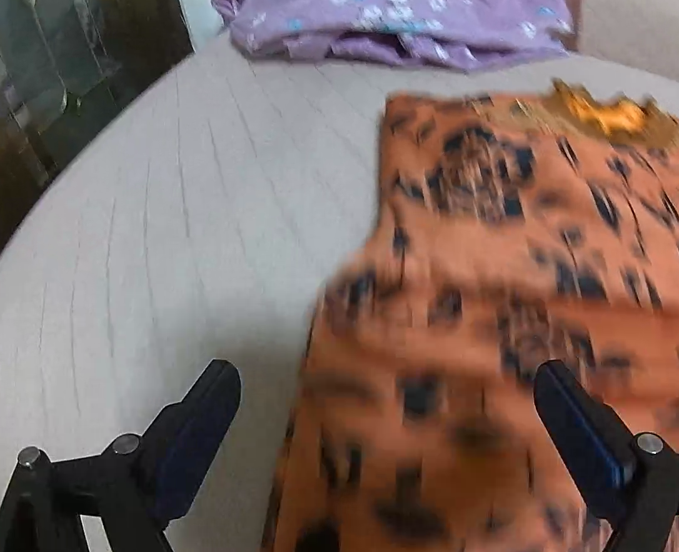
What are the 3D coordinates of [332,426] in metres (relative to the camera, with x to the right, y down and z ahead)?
(-0.004, 0.061, 0.149)

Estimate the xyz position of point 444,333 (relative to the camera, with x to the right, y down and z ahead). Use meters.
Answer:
(0.044, 0.025, 0.159)

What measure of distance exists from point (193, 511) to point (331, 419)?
0.084 m

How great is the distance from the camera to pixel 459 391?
5.87 inches

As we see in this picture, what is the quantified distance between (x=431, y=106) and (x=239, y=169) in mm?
161

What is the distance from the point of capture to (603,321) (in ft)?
0.508

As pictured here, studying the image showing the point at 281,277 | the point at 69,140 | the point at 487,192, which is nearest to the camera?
the point at 487,192

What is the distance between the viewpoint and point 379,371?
159mm

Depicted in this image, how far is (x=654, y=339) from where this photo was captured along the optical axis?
14.6 cm

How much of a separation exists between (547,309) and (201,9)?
1131mm

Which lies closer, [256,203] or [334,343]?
[334,343]

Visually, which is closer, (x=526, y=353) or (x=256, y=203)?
(x=526, y=353)

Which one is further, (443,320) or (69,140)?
(69,140)

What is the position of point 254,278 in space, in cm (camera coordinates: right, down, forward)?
(-5.1, 0.2, 22.8)

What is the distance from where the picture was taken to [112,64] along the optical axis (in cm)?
70.0

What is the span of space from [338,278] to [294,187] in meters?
0.109

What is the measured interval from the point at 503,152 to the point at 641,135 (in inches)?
7.09

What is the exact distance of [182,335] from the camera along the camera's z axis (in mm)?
209

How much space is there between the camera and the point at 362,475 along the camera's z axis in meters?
0.137

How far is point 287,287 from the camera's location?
22.0 cm

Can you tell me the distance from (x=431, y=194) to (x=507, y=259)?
5.9cm

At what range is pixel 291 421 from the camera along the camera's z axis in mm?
160

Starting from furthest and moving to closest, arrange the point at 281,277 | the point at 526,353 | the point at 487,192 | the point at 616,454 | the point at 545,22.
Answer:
the point at 545,22
the point at 281,277
the point at 487,192
the point at 526,353
the point at 616,454
